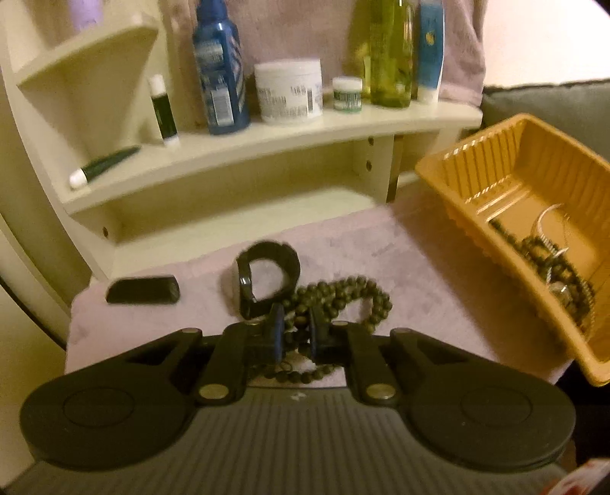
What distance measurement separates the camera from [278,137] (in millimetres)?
222

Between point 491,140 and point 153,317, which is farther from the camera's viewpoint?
point 491,140

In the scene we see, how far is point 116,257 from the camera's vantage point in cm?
27.6

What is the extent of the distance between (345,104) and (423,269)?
175 mm

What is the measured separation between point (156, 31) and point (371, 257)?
29.8 cm

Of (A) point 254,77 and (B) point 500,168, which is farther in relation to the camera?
(B) point 500,168

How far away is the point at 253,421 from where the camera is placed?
0.166 ft

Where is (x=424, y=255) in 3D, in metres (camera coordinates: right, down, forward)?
(0.111, 0.009, 0.236)

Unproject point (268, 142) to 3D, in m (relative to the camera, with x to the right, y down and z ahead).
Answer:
(-0.025, -0.084, 0.221)

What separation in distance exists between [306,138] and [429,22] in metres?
0.22

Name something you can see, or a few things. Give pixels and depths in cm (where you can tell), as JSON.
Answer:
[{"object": "tray", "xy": [476, 179], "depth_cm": 27.6}, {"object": "bracelet", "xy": [266, 274]}, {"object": "small case", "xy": [143, 290], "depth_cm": 21.2}, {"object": "beads", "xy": [343, 300], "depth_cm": 19.9}]

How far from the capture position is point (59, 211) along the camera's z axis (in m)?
0.18

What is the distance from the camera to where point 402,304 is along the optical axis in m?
0.20

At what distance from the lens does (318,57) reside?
25.2 centimetres

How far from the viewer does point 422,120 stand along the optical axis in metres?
0.25

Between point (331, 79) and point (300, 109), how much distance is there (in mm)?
81

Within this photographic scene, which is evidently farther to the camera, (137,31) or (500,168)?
(500,168)

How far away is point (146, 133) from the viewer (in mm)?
256
